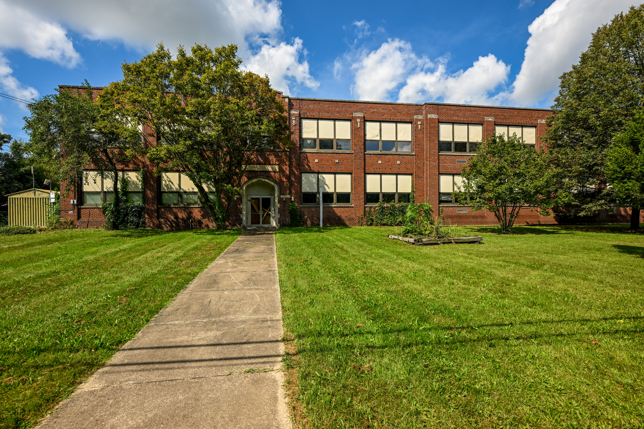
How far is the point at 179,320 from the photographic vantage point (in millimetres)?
4160

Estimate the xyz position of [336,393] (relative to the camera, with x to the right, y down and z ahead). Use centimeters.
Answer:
(13, 159, 243)

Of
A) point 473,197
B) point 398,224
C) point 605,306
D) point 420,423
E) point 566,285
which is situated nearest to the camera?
point 420,423

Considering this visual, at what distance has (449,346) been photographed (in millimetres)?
3236

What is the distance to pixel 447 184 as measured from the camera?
22703mm

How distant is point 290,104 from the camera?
68.3 feet

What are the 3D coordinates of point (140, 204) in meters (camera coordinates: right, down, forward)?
(-12.98, -0.75, 19.61)

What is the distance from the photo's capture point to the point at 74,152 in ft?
48.8

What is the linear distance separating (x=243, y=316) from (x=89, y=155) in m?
16.7

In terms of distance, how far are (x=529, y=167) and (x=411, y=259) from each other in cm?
1089

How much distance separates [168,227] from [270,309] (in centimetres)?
1867

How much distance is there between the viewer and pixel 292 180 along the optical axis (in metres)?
20.9

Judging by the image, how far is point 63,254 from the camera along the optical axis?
30.7ft

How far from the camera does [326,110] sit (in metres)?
21.4

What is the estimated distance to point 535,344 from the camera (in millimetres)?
3277

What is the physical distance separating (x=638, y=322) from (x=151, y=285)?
8295mm

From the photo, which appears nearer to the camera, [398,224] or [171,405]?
[171,405]

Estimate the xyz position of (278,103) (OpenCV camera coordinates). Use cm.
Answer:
(-272, -686, 1698)

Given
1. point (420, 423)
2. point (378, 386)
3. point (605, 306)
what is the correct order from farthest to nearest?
point (605, 306) > point (378, 386) > point (420, 423)

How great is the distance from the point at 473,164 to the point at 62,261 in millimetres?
18756

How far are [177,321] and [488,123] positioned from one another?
86.8 ft

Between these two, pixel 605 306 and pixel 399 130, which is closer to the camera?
pixel 605 306
